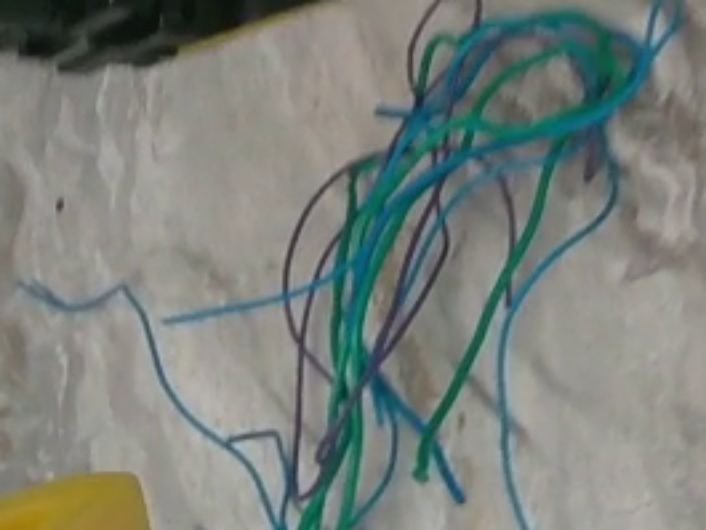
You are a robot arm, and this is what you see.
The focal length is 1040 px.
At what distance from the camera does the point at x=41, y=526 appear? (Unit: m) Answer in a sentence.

The point at x=41, y=526 sits 0.086 m from the camera.

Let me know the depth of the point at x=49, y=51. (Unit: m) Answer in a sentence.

The distance from the camera to the point at x=49, y=51 is 0.277 m.

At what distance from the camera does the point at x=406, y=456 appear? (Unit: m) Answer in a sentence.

The z-distance from the camera to the point at x=406, y=456 is 0.312 m.

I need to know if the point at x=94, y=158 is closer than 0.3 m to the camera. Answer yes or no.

no

